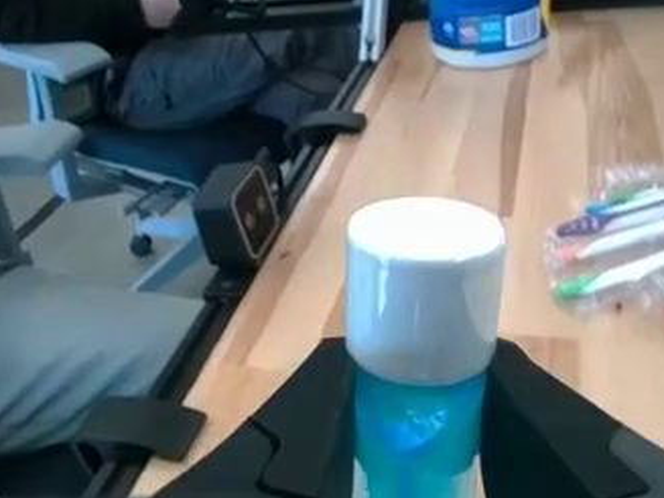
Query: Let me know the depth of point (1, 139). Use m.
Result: 0.795
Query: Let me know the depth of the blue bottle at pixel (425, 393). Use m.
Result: 0.095
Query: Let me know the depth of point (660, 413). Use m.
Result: 0.265
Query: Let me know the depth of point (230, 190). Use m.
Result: 0.371
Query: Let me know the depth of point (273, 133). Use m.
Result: 1.347
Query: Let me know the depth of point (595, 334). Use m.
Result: 0.306
